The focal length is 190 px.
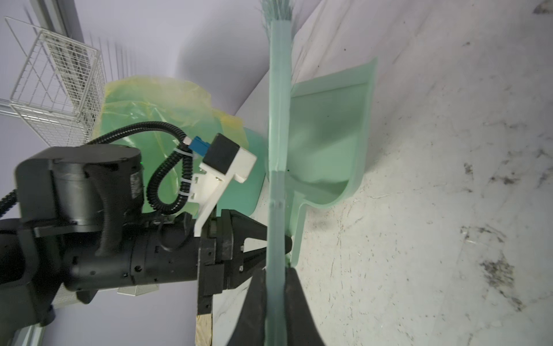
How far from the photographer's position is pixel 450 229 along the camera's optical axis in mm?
153

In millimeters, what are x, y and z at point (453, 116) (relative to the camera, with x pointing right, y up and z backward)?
(150, 39, -161)

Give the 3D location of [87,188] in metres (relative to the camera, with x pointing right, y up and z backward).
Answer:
(-0.134, -0.014, -0.140)

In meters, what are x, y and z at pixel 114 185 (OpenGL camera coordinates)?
(-0.121, -0.013, -0.148)

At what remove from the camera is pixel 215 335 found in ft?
1.66

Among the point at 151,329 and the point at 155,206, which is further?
the point at 151,329

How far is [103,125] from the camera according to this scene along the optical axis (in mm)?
240

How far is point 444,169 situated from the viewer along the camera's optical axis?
0.529 ft

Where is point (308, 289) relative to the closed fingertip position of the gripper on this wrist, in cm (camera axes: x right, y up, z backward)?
(5.0, -10.5, -17.0)

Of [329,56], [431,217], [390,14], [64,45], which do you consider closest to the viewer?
[431,217]

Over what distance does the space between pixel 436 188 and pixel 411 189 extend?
0.02 meters

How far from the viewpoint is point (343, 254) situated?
0.748ft

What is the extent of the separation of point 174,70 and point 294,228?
1.566ft

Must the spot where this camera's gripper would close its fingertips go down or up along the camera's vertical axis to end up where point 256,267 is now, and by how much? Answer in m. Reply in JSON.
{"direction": "down", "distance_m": 0.054}

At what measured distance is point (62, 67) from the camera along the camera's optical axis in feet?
1.39

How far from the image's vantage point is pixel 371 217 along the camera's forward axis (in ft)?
0.68

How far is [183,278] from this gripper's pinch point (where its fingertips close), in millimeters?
131

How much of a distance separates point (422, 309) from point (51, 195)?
0.30 meters

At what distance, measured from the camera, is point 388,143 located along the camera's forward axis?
0.20 m

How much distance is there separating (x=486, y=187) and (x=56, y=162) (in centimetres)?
30.5

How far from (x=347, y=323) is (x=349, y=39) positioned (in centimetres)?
32.6

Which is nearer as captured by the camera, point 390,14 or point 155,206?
point 155,206

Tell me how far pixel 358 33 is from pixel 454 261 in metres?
0.25

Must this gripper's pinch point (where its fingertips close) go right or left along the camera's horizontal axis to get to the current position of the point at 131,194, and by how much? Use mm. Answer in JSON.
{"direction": "left", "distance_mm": 117}

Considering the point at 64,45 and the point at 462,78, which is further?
the point at 64,45

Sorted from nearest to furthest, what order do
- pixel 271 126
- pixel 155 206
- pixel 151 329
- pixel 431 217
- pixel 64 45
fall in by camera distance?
pixel 271 126
pixel 431 217
pixel 155 206
pixel 64 45
pixel 151 329

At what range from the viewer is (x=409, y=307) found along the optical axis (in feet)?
0.55
